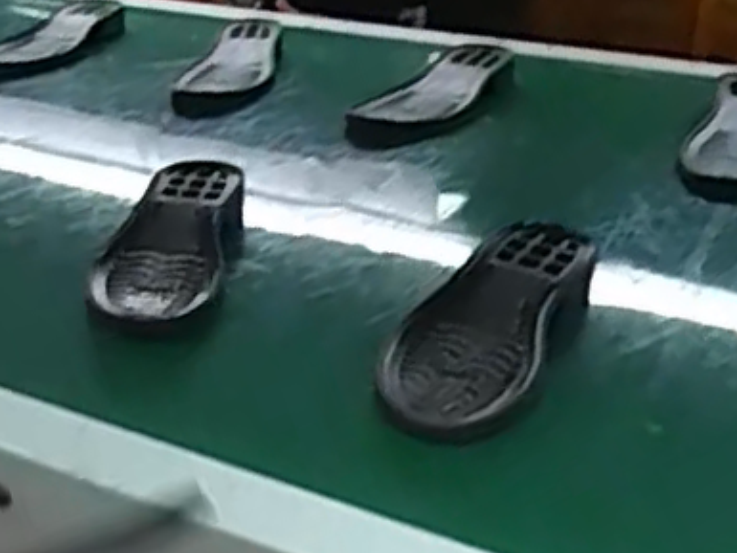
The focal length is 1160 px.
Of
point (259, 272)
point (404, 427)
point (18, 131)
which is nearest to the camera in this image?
point (404, 427)

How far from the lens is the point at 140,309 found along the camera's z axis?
0.63 m

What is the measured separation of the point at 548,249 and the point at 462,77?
1.382 ft

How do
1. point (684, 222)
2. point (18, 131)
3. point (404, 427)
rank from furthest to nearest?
point (18, 131) → point (684, 222) → point (404, 427)

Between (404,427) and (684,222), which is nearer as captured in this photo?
(404,427)

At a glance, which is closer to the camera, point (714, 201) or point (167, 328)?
point (167, 328)

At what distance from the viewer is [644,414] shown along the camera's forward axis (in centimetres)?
56.9

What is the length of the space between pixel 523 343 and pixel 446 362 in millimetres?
46

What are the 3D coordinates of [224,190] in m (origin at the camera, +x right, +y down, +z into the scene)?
(-0.094, -0.057, 0.761)

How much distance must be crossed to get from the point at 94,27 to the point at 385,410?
833mm

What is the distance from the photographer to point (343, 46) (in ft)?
3.97

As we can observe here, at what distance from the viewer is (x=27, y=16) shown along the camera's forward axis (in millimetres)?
1265

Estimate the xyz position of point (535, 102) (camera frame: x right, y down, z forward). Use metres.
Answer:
(0.140, -0.148, 1.023)

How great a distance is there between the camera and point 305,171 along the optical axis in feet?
4.06

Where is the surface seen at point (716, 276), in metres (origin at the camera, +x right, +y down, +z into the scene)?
(0.210, 0.000, 0.743)

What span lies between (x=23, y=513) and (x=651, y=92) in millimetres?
719

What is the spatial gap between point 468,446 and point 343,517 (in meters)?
0.10

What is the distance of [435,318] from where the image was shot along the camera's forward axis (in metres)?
0.64

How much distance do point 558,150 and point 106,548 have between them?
69.3 cm

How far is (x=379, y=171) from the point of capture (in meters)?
1.31

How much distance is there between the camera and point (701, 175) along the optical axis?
0.87 meters

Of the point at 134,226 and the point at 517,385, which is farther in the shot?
the point at 134,226

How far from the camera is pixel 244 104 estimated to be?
1014mm
